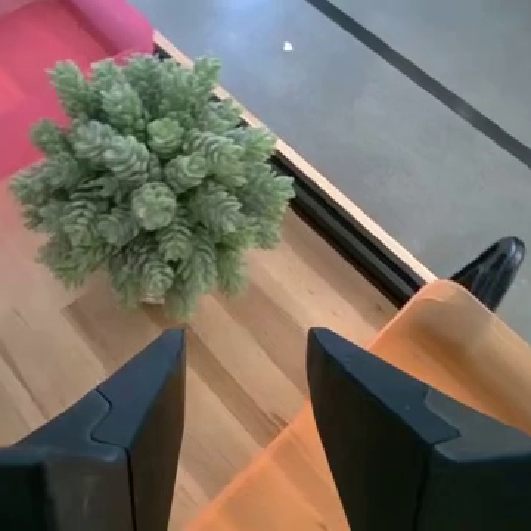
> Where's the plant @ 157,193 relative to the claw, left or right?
From what I can see, left.
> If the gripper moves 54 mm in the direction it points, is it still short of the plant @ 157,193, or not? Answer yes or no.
Yes
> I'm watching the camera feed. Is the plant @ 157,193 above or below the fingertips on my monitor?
In the 2D image, the plant @ 157,193 is above the fingertips.
